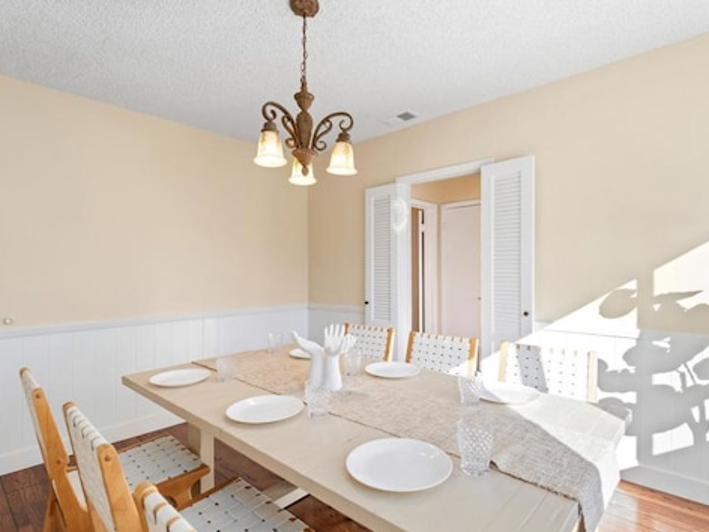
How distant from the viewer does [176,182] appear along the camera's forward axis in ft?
11.0

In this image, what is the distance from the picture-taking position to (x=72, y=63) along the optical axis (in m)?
2.43

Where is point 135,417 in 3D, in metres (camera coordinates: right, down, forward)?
(-1.71, 1.19, 3.10)

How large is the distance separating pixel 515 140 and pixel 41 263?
341 centimetres

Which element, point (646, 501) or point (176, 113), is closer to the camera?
point (646, 501)

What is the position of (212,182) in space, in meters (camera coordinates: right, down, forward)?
(-1.28, -0.75, 3.59)

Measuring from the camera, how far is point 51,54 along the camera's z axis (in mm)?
2331

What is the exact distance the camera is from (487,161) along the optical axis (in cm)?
294

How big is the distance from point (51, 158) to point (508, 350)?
3211 millimetres

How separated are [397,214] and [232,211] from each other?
5.10 ft

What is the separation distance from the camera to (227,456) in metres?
2.66

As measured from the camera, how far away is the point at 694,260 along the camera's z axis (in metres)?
2.10

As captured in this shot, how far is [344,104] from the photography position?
2990 mm

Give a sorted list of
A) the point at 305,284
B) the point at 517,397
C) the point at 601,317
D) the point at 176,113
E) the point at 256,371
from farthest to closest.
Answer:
1. the point at 305,284
2. the point at 176,113
3. the point at 601,317
4. the point at 256,371
5. the point at 517,397

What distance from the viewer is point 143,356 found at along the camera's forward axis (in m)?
3.15

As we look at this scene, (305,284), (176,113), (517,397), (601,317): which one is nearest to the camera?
(517,397)

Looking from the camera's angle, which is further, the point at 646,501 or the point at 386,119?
the point at 386,119

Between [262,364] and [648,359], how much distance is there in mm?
2223

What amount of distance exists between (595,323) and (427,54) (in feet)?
6.39

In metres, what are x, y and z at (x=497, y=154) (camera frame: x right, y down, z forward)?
(1.07, -0.83, 2.89)

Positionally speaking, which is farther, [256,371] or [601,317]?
[601,317]

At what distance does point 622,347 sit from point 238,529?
229 centimetres

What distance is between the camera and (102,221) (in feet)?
9.78
